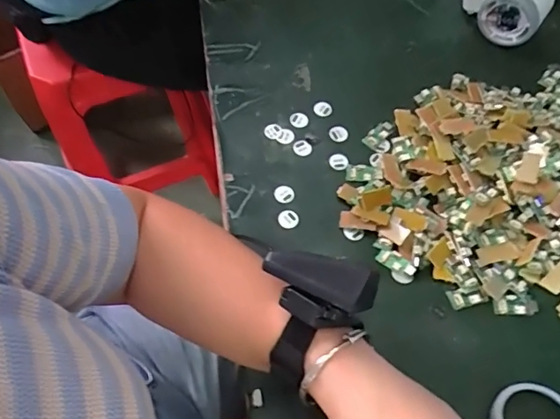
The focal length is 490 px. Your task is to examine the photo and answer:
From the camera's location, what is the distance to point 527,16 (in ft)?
1.68

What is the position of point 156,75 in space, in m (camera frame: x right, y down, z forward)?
(-0.256, -0.279, 1.024)

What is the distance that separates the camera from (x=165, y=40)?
93.4 cm

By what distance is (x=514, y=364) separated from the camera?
37.1 centimetres

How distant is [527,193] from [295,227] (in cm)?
20.4

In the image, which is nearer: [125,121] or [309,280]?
[309,280]

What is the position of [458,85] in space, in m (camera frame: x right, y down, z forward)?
(0.182, -0.126, 0.504)

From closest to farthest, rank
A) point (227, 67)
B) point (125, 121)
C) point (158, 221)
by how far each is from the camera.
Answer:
point (158, 221) → point (227, 67) → point (125, 121)

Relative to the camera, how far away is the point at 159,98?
37.01 inches

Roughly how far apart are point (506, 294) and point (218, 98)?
321 millimetres

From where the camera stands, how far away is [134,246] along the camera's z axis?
36.9 cm

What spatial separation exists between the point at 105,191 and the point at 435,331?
10.76 inches

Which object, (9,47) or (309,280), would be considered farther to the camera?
(9,47)

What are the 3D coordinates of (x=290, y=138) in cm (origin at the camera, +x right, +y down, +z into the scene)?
(1.0, -6.9, 47.9)

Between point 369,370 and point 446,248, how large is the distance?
15.7 centimetres

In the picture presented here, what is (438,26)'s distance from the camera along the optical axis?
55.5cm

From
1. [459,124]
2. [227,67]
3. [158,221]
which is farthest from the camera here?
[227,67]

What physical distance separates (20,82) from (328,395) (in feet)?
4.05

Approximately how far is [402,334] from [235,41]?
34.9cm

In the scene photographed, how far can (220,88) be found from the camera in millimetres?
507

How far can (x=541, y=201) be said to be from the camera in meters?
0.43

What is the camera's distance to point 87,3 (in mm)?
655

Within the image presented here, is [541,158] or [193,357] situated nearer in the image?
[541,158]
